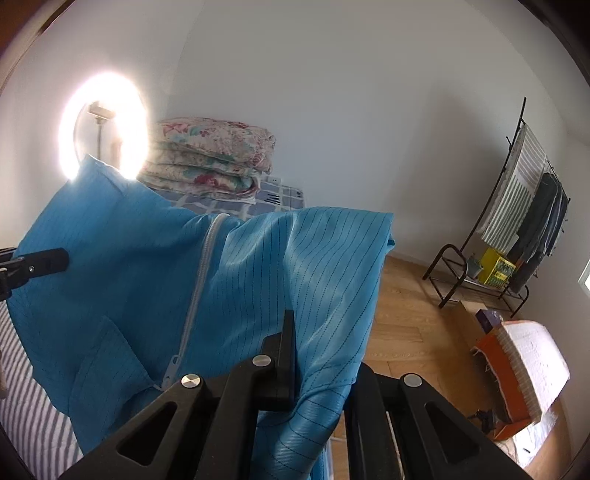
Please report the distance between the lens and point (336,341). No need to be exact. 3 inches.
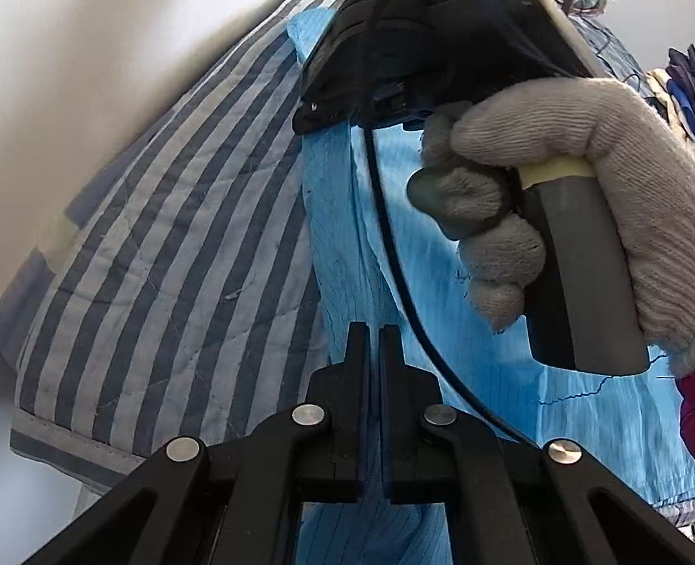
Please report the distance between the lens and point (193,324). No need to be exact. 8 inches.
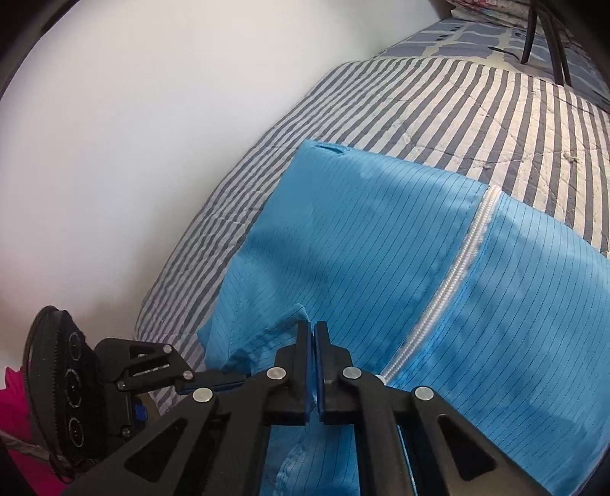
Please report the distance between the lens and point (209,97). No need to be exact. 14 inches.
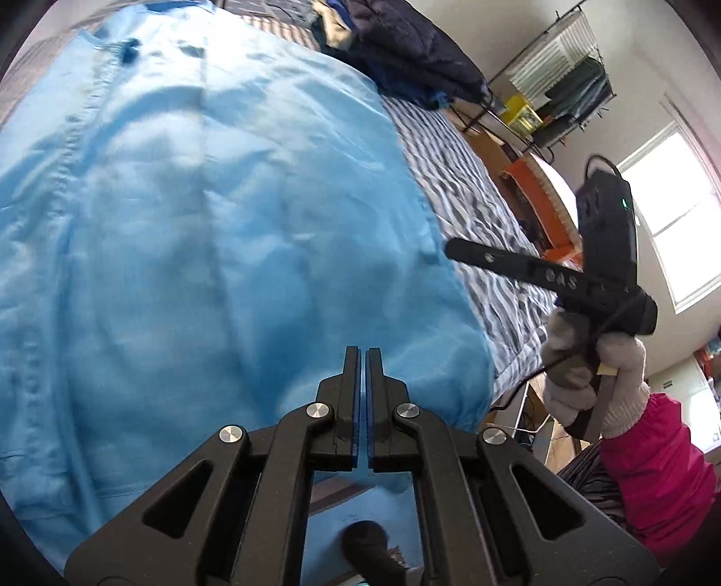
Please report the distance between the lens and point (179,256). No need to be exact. 5 inches.
